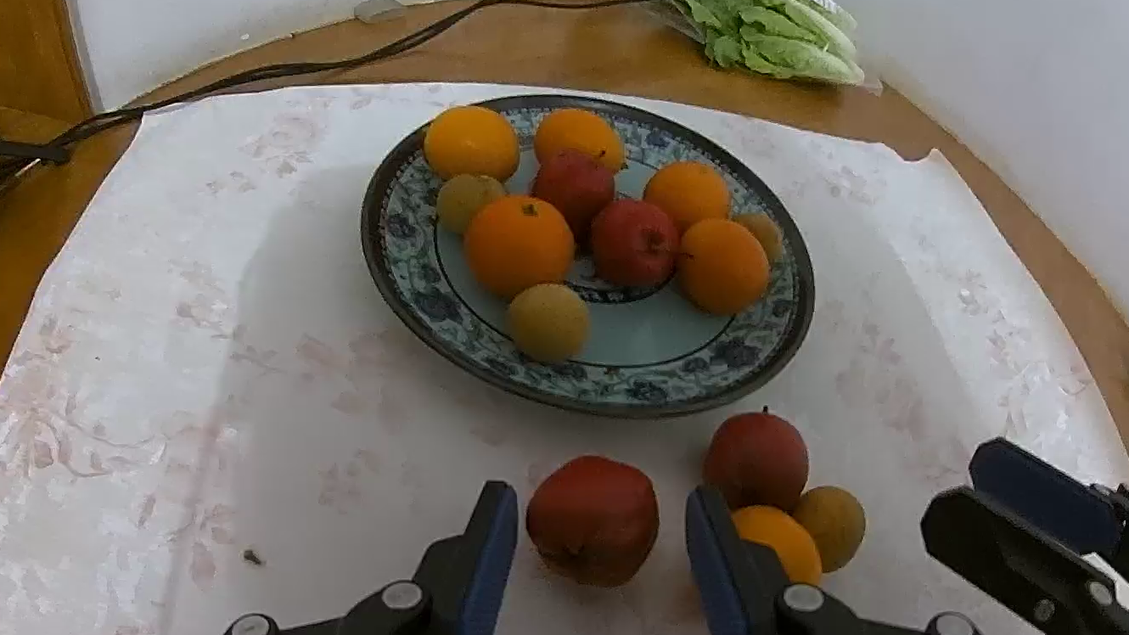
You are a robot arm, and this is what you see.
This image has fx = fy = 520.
> what move in the camera's directions, left/right, up/down and forward/back, gets the plate near x=730, y=359 to where the red apple near x=592, y=519 is?
A: left 0.046 metres, down 0.037 metres, back 0.058 metres B: right 0.046 metres, up 0.037 metres, back 0.058 metres C: left 0.046 metres, up 0.037 metres, back 0.058 metres D: right 0.046 metres, down 0.037 metres, back 0.058 metres
A: left 0.046 metres, down 0.037 metres, back 0.058 metres
> Hey, can you tell me if the red apple near x=592, y=519 is narrower than 0.01 metres?
A: No B: Yes
A: No
